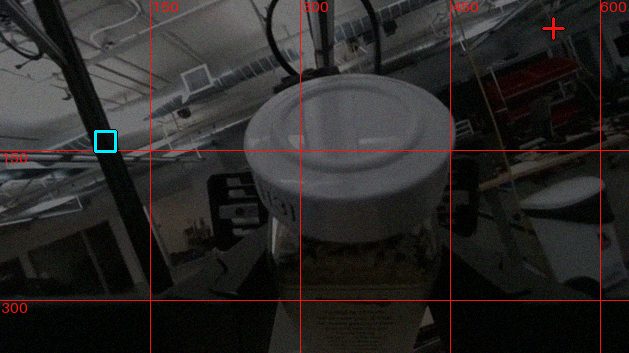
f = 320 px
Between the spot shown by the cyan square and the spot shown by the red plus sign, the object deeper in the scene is the spot shown by the red plus sign.
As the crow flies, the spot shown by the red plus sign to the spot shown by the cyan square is five hundred seventy-three centimetres.
